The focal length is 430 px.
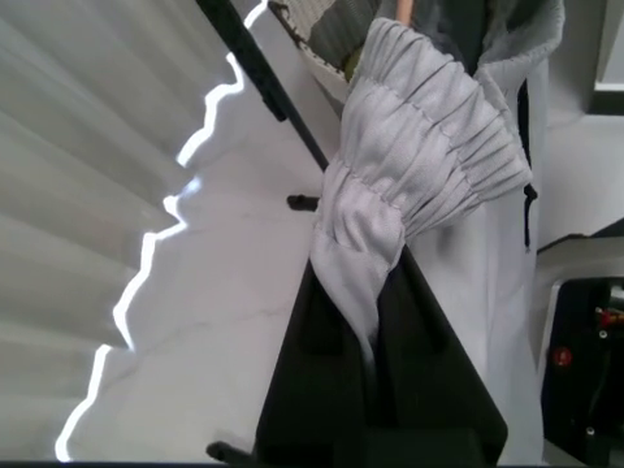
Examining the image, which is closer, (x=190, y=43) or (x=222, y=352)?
(x=222, y=352)

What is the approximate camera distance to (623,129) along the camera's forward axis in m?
1.053

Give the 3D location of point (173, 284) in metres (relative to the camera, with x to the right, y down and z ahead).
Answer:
(-0.441, 0.160, 1.356)

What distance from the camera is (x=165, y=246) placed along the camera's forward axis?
1427 millimetres

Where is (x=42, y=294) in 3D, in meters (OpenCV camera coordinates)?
(-0.722, 0.162, 1.136)

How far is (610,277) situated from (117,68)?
4.217ft

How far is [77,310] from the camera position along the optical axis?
1229 millimetres

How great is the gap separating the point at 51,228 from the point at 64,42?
47.5cm

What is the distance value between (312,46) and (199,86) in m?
0.522

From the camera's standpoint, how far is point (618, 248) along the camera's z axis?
70.8 cm

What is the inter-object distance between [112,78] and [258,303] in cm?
75.5

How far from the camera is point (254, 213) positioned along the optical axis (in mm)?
1348

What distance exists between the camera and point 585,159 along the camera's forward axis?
1058 mm

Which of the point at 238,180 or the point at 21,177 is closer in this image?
the point at 21,177

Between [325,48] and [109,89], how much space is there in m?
0.616

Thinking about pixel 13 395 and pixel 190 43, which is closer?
pixel 13 395

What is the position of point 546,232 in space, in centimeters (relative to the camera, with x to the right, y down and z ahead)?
(57.0, -0.5, 101.8)

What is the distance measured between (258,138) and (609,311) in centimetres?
112.5

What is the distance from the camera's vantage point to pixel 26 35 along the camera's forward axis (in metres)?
0.990

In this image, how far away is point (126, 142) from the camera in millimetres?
1262

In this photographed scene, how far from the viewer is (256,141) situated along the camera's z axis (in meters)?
1.474
